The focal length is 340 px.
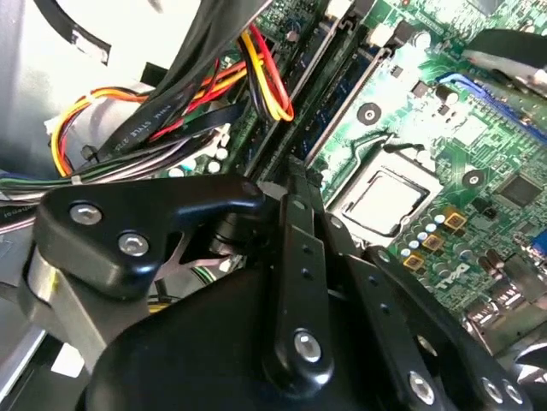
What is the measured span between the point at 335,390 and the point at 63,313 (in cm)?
5.8

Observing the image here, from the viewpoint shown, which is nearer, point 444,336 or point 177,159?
point 444,336

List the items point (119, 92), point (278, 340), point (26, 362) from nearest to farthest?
1. point (278, 340)
2. point (119, 92)
3. point (26, 362)

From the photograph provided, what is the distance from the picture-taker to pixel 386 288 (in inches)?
3.62

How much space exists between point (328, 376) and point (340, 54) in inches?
5.14

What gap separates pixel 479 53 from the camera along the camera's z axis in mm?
124

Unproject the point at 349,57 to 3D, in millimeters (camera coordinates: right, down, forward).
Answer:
(34, -64, 147)

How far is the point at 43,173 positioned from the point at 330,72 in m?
0.181

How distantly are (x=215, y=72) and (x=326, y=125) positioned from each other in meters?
0.071

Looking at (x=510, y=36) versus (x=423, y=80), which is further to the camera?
(x=423, y=80)

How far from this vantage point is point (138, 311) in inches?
2.75

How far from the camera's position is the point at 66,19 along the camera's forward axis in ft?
0.350

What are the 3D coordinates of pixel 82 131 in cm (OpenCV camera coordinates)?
(-10.6, -4.0, 18.8)

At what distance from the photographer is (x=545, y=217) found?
20.4cm

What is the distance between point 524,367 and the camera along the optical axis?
0.184 m

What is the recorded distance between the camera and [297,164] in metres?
0.162

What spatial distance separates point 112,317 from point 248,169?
0.116 m

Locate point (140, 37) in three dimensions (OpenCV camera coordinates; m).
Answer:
(-0.063, -0.080, 0.162)

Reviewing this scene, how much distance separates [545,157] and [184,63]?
0.638 feet

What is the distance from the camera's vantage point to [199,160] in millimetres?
175

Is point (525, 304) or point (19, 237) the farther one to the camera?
point (525, 304)

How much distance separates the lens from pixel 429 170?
182 mm

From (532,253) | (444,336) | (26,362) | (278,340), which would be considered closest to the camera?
(278,340)
